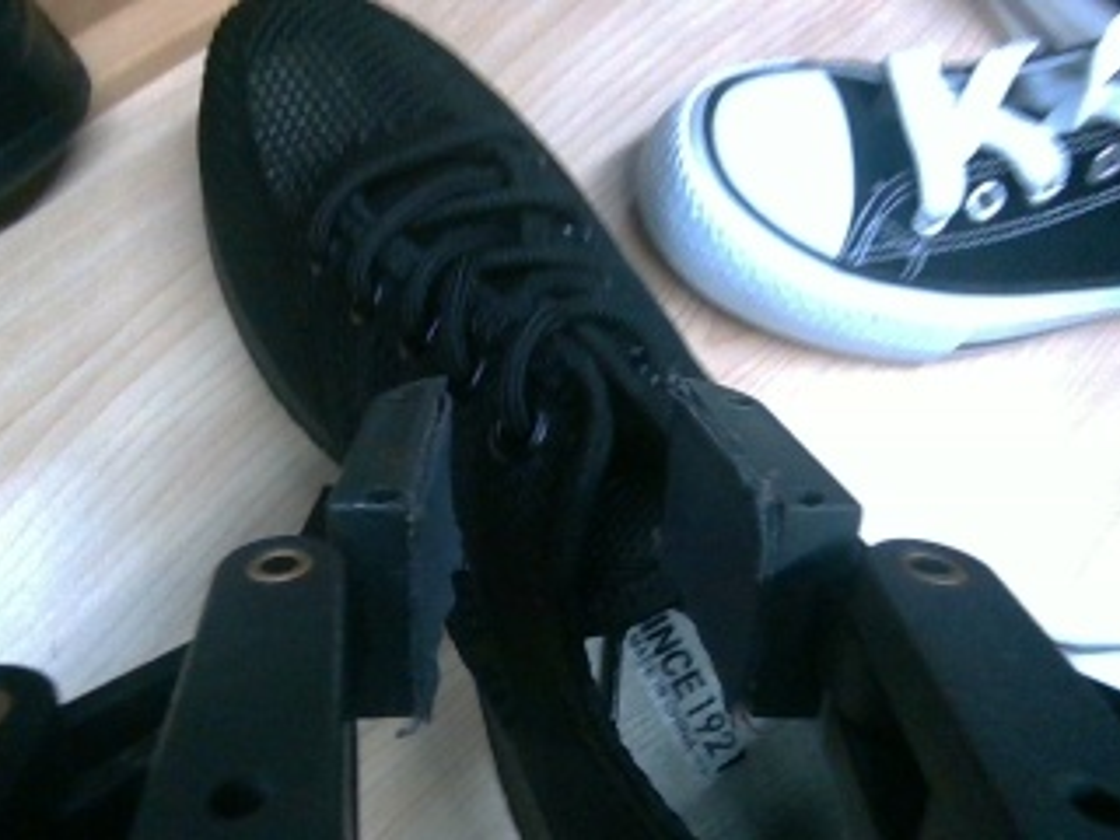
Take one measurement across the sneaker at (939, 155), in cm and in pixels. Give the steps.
Physical size ~ 8.3 cm
Endpoints: (924, 52), (967, 343)
Size in pixels = sqrt((967 - 924)**2 + (343 - 52)**2) = 294 px
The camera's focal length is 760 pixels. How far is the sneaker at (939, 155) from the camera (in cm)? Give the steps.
Depth = focal length * physical size / size in pixels = 760 * 8.3 / 294 = 21.5 cm
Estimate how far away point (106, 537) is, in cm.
20.3
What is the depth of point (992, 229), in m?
0.212
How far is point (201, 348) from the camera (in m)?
0.221
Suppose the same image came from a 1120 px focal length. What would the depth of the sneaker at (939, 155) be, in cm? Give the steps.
Depth = focal length * physical size / size in pixels = 1120 * 8.3 / 294 = 31.6 cm
